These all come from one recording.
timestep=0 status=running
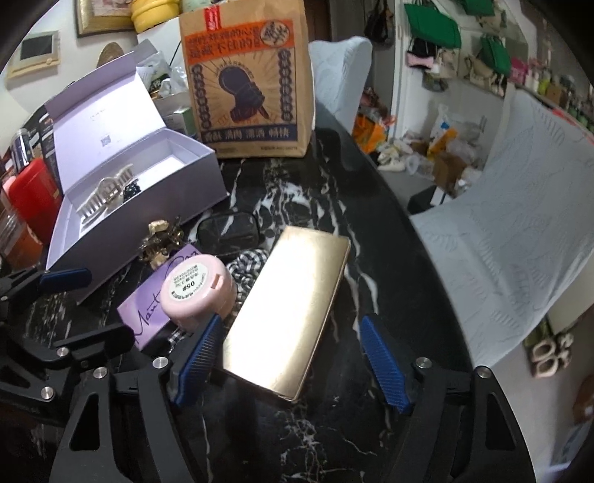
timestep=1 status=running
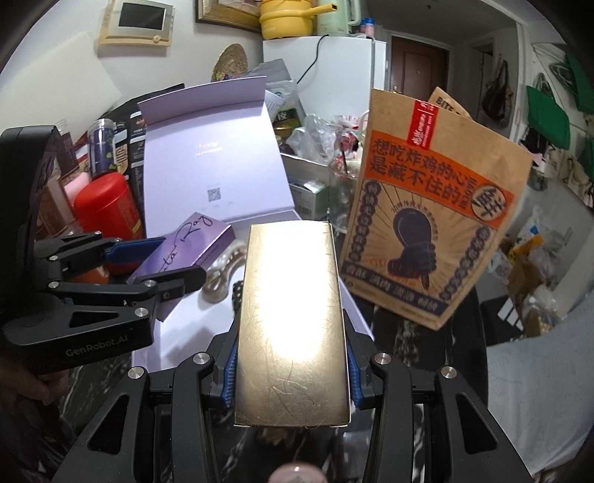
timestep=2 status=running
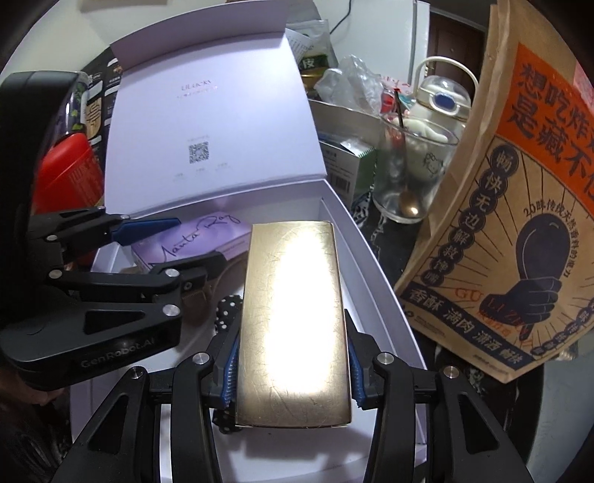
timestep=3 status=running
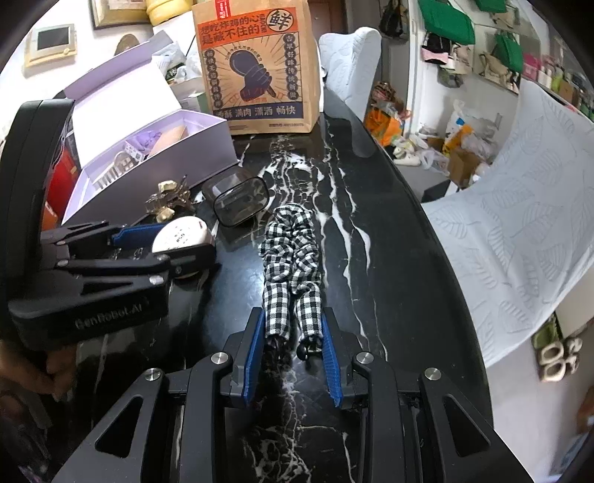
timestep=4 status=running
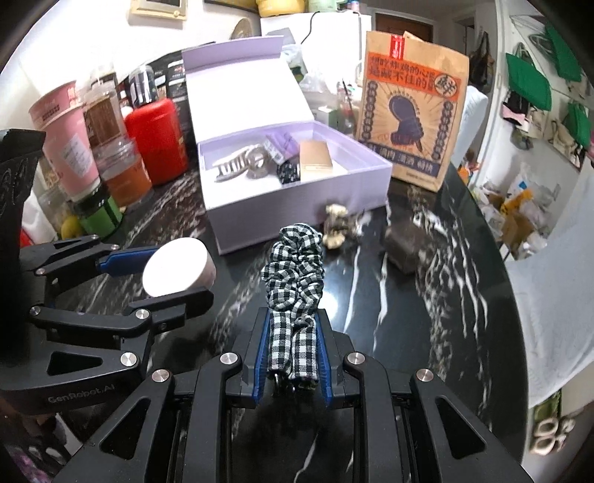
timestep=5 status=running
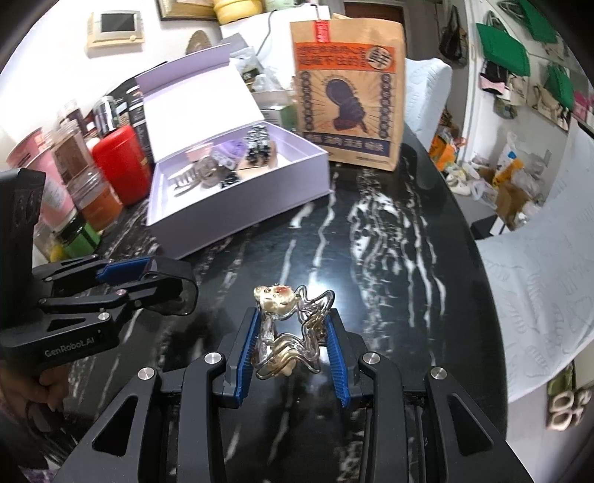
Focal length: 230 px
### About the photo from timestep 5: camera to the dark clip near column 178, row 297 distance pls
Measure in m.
0.162

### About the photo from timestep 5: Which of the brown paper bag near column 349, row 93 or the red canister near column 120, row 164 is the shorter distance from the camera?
brown paper bag

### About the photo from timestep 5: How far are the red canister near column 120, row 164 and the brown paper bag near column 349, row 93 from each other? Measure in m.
0.408

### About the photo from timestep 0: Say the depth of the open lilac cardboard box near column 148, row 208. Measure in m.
0.188

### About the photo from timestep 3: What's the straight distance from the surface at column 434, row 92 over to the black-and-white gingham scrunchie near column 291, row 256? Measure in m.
2.084

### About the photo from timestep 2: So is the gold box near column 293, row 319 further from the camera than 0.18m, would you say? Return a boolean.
false

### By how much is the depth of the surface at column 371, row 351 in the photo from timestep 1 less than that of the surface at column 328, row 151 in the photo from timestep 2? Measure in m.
0.144

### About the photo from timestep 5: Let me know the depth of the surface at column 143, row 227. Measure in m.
0.314

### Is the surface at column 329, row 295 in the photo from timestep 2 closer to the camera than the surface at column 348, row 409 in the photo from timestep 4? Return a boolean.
true

